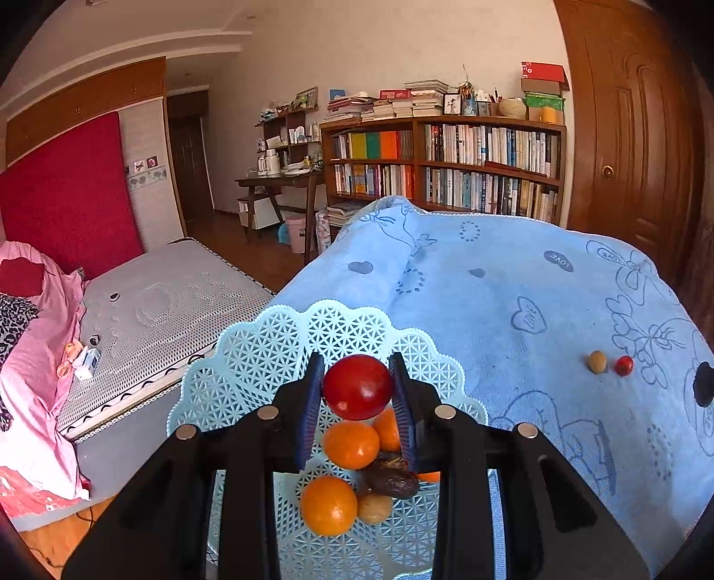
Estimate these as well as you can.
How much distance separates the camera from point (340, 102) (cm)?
roughly 154.8 centimeters
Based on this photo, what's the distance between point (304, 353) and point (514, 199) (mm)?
roughly 1372 millimeters
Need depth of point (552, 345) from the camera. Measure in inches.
roughly 10.7 inches
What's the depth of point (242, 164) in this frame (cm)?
roughly 343.2 centimeters
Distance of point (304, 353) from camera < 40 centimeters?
yes
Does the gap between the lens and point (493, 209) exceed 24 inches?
yes
